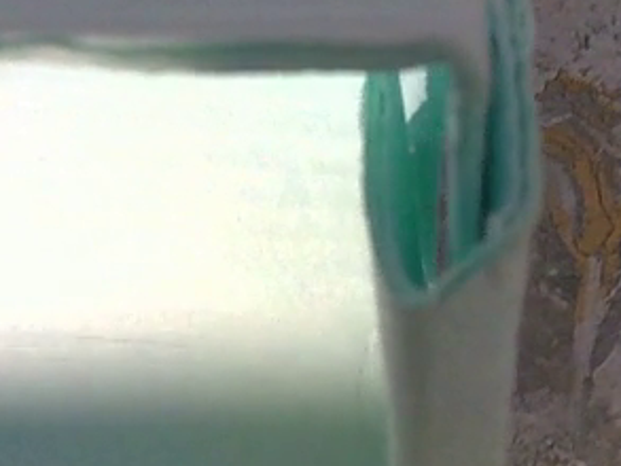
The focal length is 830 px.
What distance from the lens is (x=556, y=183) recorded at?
129 millimetres

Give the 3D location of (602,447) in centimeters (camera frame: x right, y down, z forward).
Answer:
(4.5, 3.3, 12.3)

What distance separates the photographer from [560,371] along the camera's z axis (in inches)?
4.94

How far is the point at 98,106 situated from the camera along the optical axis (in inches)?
4.92

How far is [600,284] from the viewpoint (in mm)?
126

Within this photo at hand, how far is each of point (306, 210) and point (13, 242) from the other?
0.140 feet

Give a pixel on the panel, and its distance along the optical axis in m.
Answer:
(75, 272), 0.126 m

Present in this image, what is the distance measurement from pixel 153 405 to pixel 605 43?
0.09 m

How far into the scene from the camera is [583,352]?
0.12 metres

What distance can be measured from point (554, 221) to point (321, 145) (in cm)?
3.9

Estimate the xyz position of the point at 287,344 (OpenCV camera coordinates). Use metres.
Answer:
(-0.003, 0.016, 0.122)

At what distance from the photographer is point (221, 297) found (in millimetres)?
124

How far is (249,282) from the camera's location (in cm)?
12.3

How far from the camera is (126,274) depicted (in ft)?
0.41
